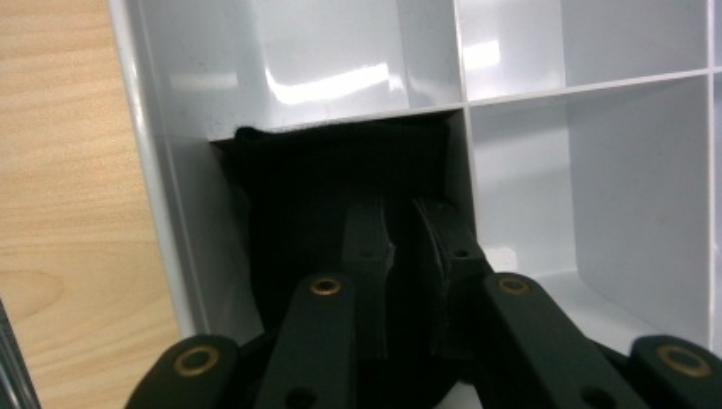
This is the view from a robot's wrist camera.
> What's the depth of the point at x=89, y=72 in this frame? No need to be exact.
The depth is 127 mm.
> Does this frame include the grey tray?
yes
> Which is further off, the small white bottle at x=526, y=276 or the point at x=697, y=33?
I can't find the small white bottle in this picture.
> 90 mm: is the point at x=254, y=118 farther than that from the camera?
yes
